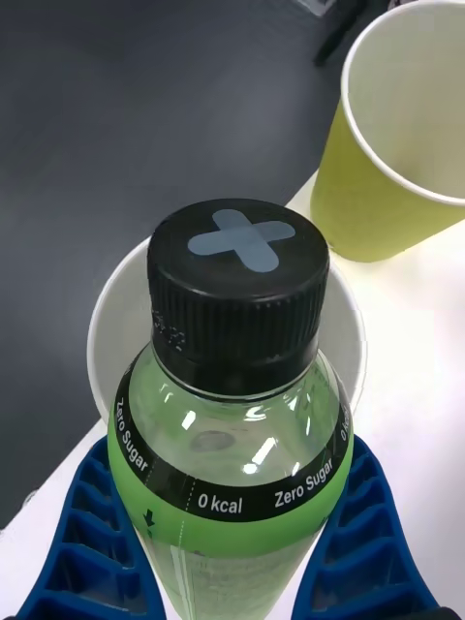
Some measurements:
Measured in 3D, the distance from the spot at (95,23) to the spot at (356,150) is 1.67 m.
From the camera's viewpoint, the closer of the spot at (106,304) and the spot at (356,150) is the spot at (106,304).
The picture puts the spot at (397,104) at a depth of 0.45 m.
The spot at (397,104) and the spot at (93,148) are 1.25 m apart.
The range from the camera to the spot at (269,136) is 1.45 m.
